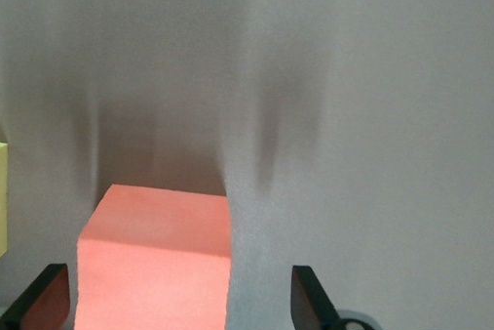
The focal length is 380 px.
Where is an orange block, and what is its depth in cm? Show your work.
Position in the image: (154, 247)
Opposite edges: (79, 274), (227, 287)
Span in the image = sqrt((227 - 79)^2 + (287 - 274)^2) = 149 px
True span ≈ 5.5 cm
Depth = focal length * true span / span in the image = 380 * 5.5 / 149 = 14.0 cm
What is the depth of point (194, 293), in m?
0.140
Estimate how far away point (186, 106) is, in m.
0.189
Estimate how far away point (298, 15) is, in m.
0.178
